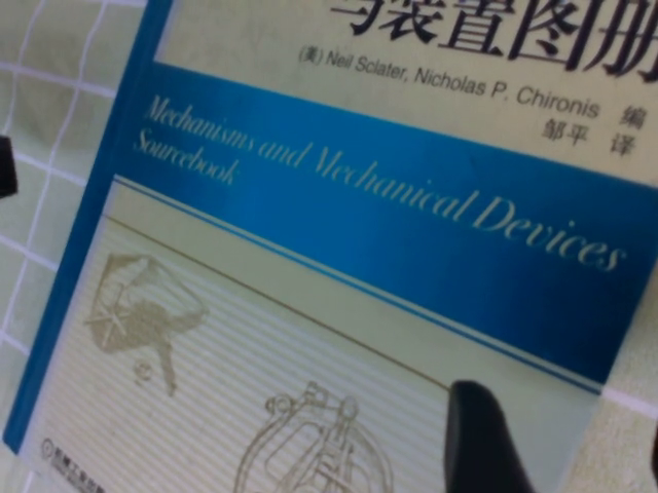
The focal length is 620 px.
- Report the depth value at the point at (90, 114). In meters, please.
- 0.271 meters
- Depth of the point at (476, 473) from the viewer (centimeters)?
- 8.6 centimeters
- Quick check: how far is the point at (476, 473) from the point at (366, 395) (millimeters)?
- 100 millimeters
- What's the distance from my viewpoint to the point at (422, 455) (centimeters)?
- 17.3 centimeters
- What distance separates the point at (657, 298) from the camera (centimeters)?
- 15.1 centimeters
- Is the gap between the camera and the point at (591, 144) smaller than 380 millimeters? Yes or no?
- yes
